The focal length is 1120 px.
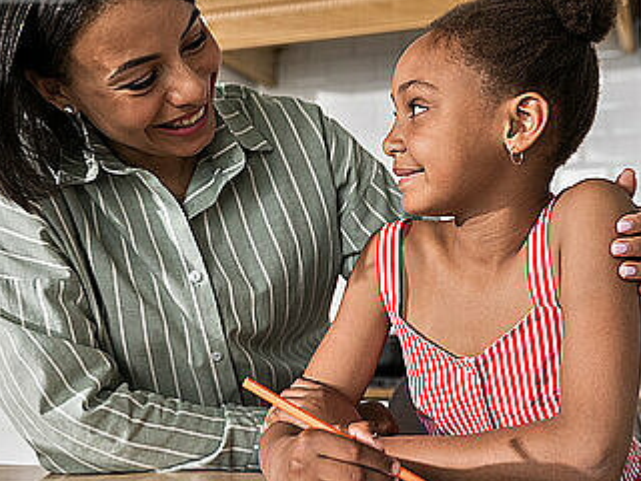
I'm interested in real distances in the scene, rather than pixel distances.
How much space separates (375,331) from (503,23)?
0.36 m

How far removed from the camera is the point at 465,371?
112 cm

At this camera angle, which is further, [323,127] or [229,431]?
[323,127]

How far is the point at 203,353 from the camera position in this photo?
4.48 ft

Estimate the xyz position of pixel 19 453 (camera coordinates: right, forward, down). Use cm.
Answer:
(-77, 288, 54)

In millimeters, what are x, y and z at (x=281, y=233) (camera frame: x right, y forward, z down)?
(-50, 1432, -9)

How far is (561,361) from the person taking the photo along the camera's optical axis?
1003mm

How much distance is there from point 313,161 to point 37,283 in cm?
42

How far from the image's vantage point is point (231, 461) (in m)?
1.21

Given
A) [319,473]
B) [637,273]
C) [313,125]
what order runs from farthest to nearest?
[313,125]
[637,273]
[319,473]

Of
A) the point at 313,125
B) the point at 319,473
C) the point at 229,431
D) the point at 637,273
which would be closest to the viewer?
the point at 319,473

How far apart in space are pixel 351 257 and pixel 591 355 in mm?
592

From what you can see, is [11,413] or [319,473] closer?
[319,473]

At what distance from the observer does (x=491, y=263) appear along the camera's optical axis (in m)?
1.15

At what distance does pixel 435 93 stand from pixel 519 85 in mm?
88

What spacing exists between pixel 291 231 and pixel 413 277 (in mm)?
282

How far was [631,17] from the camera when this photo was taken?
2.83m

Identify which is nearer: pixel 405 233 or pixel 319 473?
pixel 319 473

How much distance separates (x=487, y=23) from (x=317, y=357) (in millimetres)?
398

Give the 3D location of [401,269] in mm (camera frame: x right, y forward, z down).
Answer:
(88, 1203, 31)

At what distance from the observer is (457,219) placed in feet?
3.90

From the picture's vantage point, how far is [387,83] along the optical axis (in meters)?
3.19

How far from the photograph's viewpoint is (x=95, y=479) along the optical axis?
1.03 m
